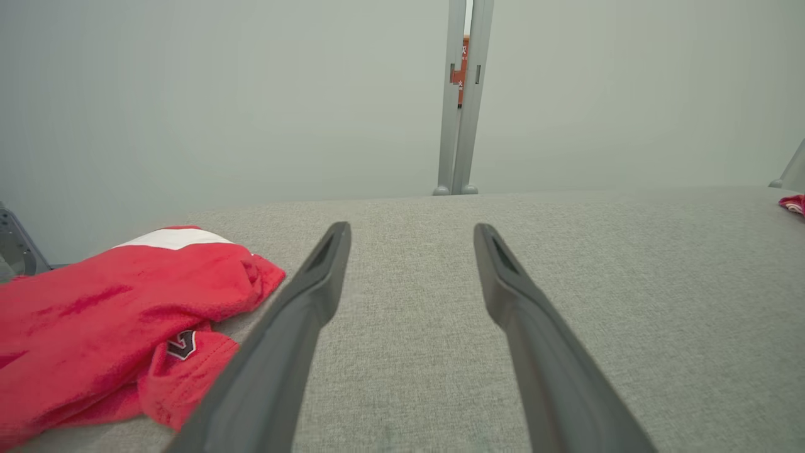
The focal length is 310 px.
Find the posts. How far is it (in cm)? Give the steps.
Pixel: (462, 125)
Opposite edges: (443, 96), (481, 99)
Size in the image = √((481 − 443)² + (99 − 96)²) = 38 px
Real size ≈ 8.1 cm
Depth = focal length × real size ÷ size in the image = 310 × 8.1 ÷ 38 = 66.1 cm
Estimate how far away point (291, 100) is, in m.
0.59
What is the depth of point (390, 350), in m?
0.20
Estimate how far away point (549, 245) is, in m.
0.30
